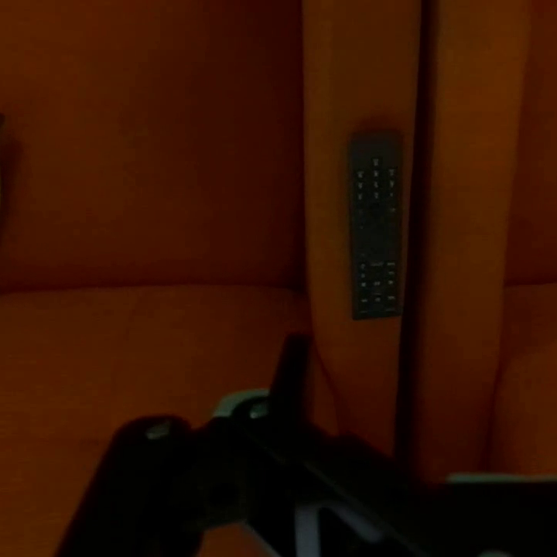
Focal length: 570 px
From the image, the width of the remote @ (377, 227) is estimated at 1.8 in.
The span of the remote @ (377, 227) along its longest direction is 6.9 in.
